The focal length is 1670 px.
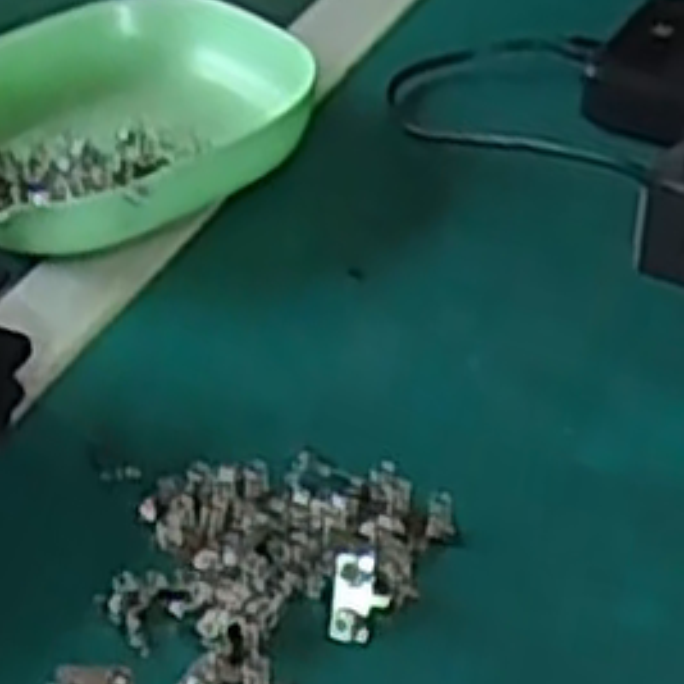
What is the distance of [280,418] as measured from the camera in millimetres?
488

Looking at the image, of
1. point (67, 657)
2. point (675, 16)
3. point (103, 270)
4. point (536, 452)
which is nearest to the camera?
point (67, 657)

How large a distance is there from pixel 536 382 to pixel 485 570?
80mm

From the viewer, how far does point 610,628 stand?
1.389 ft

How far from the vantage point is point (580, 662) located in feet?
1.365

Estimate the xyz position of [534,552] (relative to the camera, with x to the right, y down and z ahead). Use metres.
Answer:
(0.051, 0.056, 0.448)

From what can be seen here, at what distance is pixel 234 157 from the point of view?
1.790 feet

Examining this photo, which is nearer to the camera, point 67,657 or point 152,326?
point 67,657

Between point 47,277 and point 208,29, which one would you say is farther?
point 208,29

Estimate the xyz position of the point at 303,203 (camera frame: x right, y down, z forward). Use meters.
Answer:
(-0.013, -0.047, 0.573)

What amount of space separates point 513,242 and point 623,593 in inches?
5.87

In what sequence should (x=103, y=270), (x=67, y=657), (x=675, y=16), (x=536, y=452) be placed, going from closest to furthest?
(x=67, y=657) → (x=536, y=452) → (x=103, y=270) → (x=675, y=16)

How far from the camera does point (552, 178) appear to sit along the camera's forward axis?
0.556 m

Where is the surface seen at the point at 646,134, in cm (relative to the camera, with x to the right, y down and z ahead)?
(10.7, -7.3, 59.7)

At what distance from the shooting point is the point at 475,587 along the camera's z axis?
43.7 cm

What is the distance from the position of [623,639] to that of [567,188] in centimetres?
18.2

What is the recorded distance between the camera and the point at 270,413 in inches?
19.27

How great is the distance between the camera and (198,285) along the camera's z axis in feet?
1.772

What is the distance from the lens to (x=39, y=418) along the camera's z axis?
48.2 cm

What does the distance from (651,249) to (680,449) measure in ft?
0.277

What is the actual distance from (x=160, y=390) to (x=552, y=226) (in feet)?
0.469

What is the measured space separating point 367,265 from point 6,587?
17.5 centimetres

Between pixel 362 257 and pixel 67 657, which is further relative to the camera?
pixel 362 257
